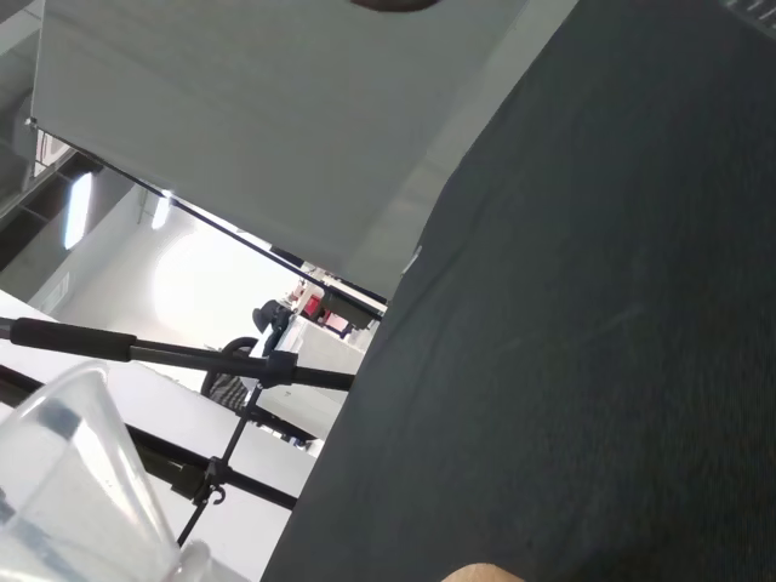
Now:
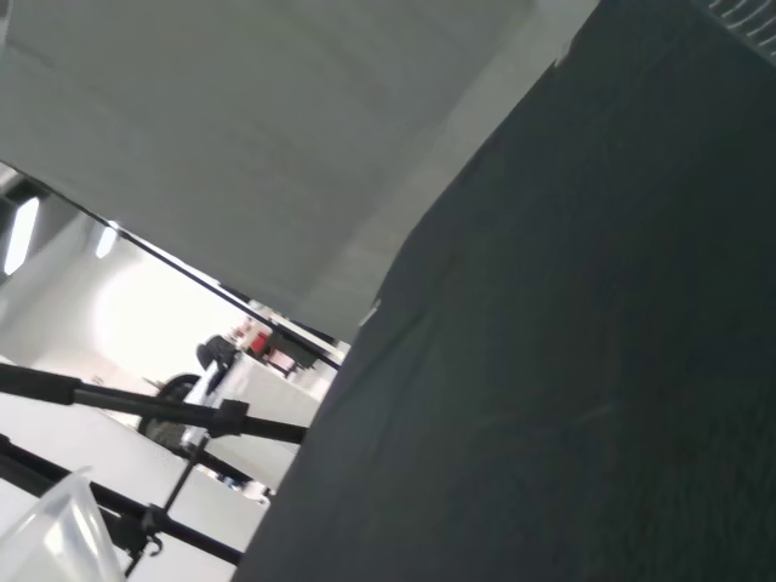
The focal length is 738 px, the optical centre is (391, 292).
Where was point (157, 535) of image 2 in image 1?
[221, 485]
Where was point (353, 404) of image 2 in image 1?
[396, 346]
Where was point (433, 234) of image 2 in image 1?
[471, 175]
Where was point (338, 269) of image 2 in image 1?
[384, 225]
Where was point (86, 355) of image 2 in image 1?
[148, 325]
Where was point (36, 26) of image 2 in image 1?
out of view
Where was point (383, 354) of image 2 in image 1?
[424, 296]
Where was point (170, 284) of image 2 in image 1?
[223, 251]
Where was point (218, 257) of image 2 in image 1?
[266, 219]
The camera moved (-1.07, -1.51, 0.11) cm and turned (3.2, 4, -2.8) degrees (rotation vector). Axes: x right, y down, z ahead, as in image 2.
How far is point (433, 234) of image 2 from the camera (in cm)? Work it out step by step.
Match in image 1: (471, 175)
Lens distortion: small
With the camera's turn undone = (471, 175) rotated by (-3.2, -4, 2.8) degrees = (423, 220)
Shift in y = 220 − 234 = -14 px
Pixels from centre = 220 − 292 = -72 px
Depth = (focal length × move down − pixels from centre × move ahead) ÷ shift = (738 × (-1.51) − (-72) × 0.11) ÷ (-14) = (-1114.38 − (-7.92)) ÷ (-14) = -1106.46 ÷ (-14) = 79.0 cm
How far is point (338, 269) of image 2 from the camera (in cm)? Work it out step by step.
Match in image 1: (384, 225)
Lens distortion: small
With the camera's turn undone = (384, 225) rotated by (-3.2, -4, 2.8) degrees = (335, 265)
Shift in y = 265 − 269 = -4 px, too small to triangulate
Depth by eye ≈ 213.8 cm
